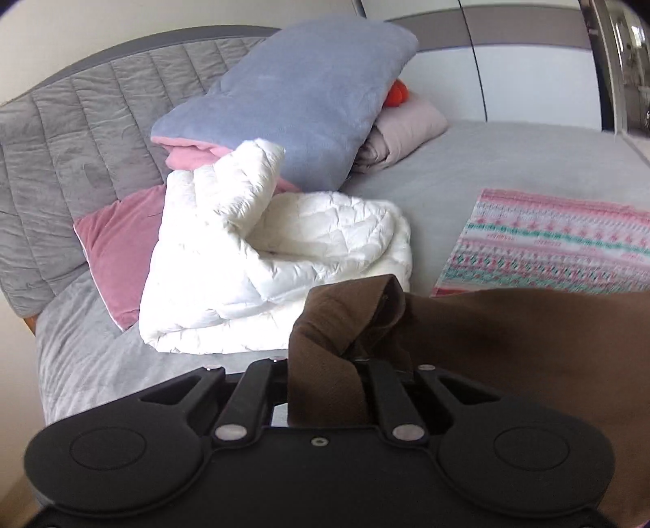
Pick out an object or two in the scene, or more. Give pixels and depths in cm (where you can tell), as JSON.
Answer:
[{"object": "white quilted duvet", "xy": [263, 260]}, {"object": "blue-grey pillow", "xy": [292, 105], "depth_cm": 54.7}, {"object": "brown jacket", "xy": [337, 321]}, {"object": "pink cushion", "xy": [117, 243], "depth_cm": 54.5}, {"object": "grey headboard", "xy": [72, 134]}]

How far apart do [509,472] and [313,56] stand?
0.806m

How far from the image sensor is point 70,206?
1.859 ft

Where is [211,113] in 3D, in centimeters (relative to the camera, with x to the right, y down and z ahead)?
(-22.9, -35.0, 56.4)

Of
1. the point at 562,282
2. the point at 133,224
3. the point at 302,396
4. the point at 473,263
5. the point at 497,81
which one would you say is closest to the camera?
the point at 302,396

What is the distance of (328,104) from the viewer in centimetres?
55.5

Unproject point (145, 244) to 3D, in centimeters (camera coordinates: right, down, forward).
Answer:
(-34.3, -5.8, 53.7)

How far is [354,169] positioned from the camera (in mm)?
728

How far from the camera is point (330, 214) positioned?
0.346m

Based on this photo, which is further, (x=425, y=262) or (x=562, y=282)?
(x=425, y=262)

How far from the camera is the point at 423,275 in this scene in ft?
1.049

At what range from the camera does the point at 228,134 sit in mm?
531

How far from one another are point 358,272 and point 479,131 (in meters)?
0.970

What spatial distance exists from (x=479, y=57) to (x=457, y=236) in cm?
182.0

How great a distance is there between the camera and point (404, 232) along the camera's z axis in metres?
0.345

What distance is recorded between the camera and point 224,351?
11.83 inches

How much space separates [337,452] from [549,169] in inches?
28.37

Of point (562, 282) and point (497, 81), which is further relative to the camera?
point (497, 81)
